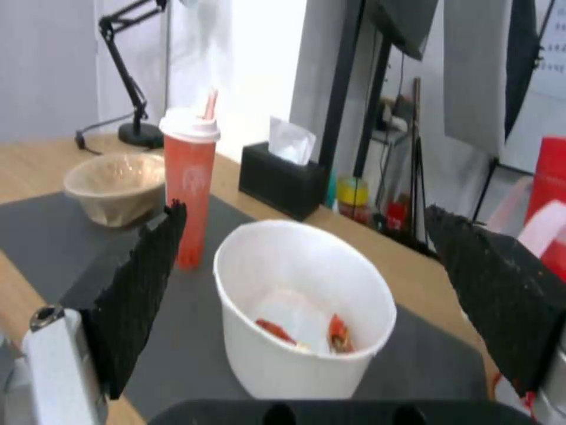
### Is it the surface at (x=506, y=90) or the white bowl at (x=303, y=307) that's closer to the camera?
the white bowl at (x=303, y=307)

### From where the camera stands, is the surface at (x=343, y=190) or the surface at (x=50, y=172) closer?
the surface at (x=50, y=172)

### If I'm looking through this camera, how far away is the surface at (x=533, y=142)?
about 232.5 cm

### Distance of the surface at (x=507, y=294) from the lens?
about 8.4 cm

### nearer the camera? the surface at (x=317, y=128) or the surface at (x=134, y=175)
the surface at (x=134, y=175)

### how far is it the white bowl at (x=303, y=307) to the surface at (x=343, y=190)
about 64.2 cm

